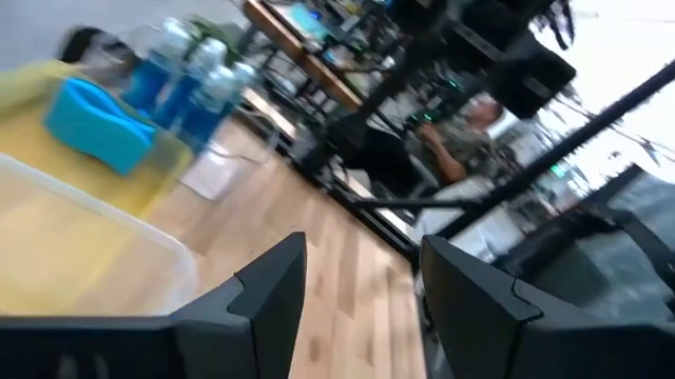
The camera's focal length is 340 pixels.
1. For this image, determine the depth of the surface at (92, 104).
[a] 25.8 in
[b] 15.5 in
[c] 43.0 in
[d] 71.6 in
[b]
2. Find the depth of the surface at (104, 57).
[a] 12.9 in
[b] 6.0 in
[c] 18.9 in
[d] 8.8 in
[c]
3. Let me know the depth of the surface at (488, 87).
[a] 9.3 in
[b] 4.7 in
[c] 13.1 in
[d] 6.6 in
[c]
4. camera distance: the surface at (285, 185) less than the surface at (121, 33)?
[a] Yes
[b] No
[b]
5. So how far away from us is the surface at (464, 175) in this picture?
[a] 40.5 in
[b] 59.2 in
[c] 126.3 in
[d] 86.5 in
[d]
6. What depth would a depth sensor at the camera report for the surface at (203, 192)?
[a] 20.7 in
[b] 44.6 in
[a]
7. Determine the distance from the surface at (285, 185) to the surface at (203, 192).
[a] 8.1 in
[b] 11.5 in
[a]
